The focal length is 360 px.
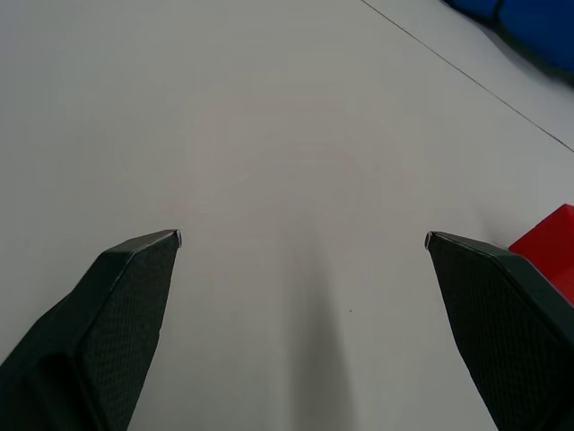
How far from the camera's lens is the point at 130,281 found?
2.70 inches

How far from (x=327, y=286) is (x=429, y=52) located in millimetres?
290

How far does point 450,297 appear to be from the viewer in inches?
3.38

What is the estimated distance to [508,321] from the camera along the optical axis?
6.5 cm

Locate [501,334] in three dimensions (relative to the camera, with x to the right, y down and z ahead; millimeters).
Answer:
(41, 23, 66)

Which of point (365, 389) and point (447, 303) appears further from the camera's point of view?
point (365, 389)

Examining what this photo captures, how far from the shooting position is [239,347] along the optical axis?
0.417ft

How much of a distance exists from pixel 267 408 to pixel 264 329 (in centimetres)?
2.7

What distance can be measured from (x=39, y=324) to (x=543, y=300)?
8.4 cm

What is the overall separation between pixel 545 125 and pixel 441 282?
0.296 metres

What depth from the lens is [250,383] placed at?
0.393 feet

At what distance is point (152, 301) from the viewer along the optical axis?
0.258 ft

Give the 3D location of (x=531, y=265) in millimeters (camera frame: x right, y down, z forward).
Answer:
(48, 10, 68)

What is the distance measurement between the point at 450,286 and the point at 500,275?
0.020 m

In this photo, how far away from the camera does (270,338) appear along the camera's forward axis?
13.3cm

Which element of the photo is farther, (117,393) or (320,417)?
(320,417)

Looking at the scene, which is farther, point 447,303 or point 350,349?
point 350,349

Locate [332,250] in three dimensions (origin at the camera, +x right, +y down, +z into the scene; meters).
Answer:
(0.023, 0.017, 0.166)

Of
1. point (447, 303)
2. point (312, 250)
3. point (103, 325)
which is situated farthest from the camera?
point (312, 250)

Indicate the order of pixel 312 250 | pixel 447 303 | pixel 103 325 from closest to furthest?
pixel 103 325
pixel 447 303
pixel 312 250

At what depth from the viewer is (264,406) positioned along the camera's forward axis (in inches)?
4.60

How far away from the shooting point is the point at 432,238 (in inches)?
3.78
